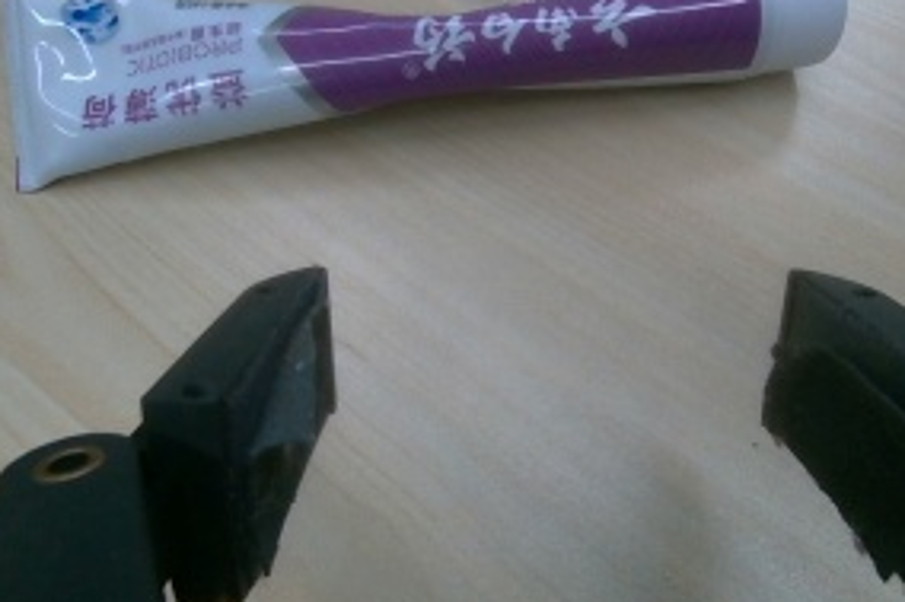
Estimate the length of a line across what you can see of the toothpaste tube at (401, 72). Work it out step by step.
Physical size ≈ 19.2 cm
Opposite edges: (13, 91), (831, 53)
Size in the image = √((831 - 13)² + (91 - 53)²) = 819 px
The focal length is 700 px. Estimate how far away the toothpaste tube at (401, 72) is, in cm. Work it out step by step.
Depth = focal length × physical size / size in the image = 700 × 19.2 / 819 = 16.4 cm
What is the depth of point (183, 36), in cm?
15.4
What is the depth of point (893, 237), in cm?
15.9
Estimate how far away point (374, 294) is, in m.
0.149
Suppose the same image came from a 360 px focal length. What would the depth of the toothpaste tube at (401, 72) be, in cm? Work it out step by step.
Depth = focal length × physical size / size in the image = 360 × 19.2 / 819 = 8.4 cm
